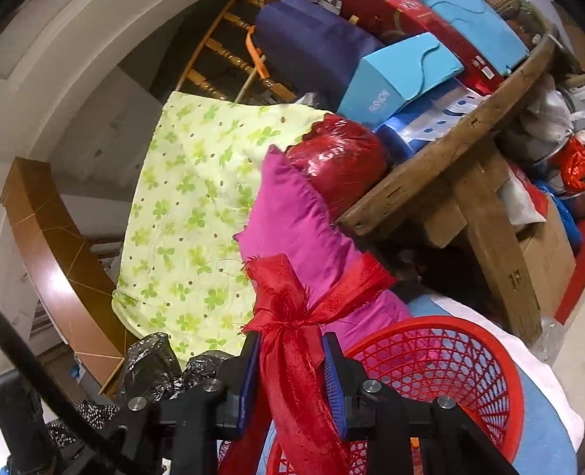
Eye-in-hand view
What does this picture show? It shows a tilted view of a cluttered storage area with fabrics, bags and boxes around a wooden frame, with a black gripper at the bottom edge.
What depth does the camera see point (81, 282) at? about 1.077 m
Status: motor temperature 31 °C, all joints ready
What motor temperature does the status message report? The motor temperature is 31 °C.
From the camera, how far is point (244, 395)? about 0.069 m
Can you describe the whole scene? The view is tilted, with a red cloth or ribbon hanging near the black gripper and a round red plastic basket behind it. Beyond that are a magenta cloth, a pale green patterned cloth and a shiny red bundle. Wooden beams run along the right side, with a light blue box, bags and other items piled around them.
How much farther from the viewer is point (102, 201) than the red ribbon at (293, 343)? about 2.505 m
